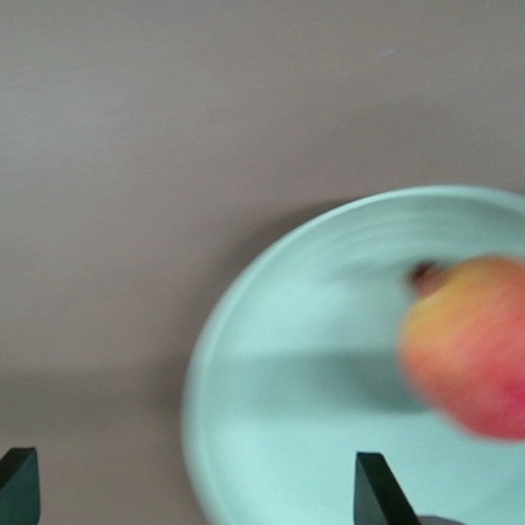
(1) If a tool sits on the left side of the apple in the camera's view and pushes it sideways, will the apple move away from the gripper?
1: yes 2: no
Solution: 1: yes
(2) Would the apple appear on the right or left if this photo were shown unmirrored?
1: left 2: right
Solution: 2: right
